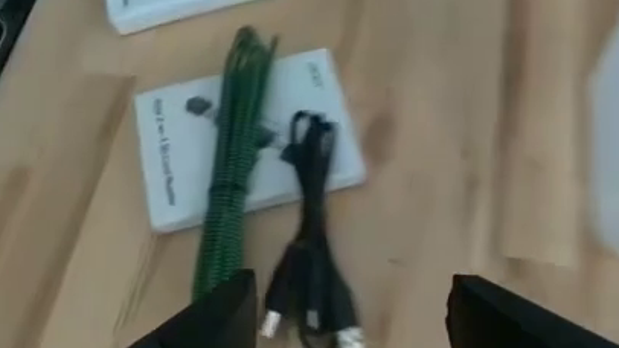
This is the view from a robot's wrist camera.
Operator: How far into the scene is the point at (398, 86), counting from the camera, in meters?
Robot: 0.295 meters
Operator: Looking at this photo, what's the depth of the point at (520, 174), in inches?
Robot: 10.5 inches
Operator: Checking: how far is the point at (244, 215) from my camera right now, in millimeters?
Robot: 267 millimeters
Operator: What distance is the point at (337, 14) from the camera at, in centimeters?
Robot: 32.2 centimeters
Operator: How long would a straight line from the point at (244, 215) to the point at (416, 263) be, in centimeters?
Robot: 9.4 centimeters
